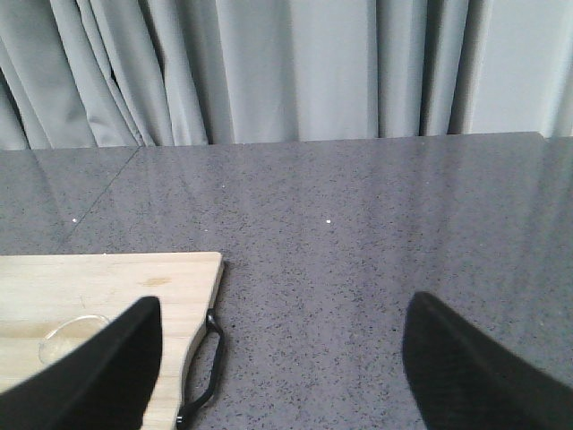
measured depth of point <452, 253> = 18.9 inches
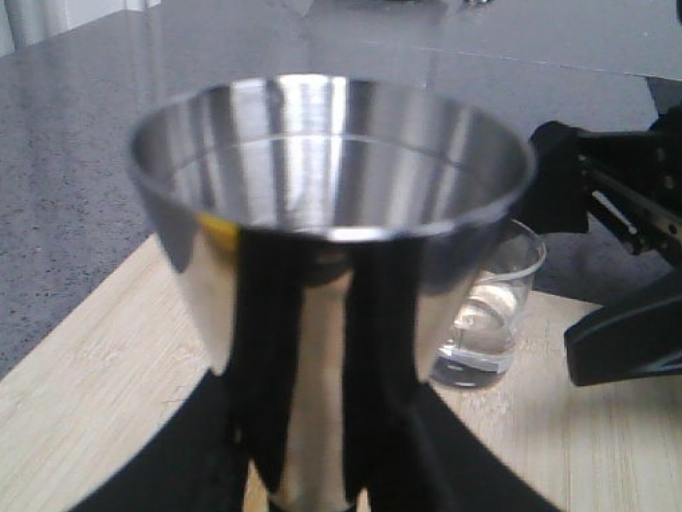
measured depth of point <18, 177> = 17.2 inches
